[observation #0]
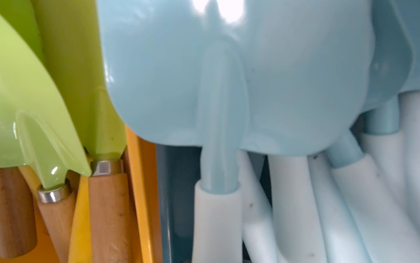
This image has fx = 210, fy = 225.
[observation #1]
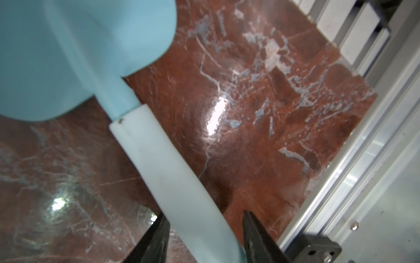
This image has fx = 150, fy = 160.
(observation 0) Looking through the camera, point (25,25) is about 125mm away.
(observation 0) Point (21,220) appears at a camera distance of 151mm.
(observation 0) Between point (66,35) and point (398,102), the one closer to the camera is point (398,102).
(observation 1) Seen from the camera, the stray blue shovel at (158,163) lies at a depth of 63mm.
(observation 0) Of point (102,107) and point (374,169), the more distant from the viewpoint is point (102,107).
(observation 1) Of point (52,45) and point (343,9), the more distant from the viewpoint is point (343,9).
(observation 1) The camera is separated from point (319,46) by 86mm.
